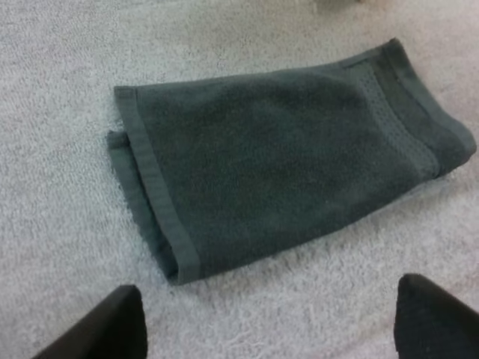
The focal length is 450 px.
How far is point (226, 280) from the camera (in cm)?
29.8
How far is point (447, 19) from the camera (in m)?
0.497
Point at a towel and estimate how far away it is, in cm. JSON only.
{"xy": [240, 168], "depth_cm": 33.3}
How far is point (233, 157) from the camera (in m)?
0.335
